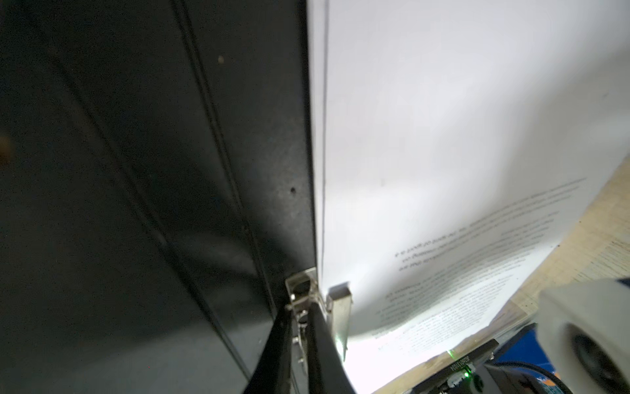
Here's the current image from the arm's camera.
The scene depth at the spot at pixel (223, 366) is 4.1in.
In this image, the depth of the spot at pixel (92, 315) is roughly 2.5in.
Between the spot at pixel (92, 315) and the spot at pixel (223, 366), the distance is 2.5in.
In camera coordinates, the spot at pixel (445, 317) has a depth of 7.4in.
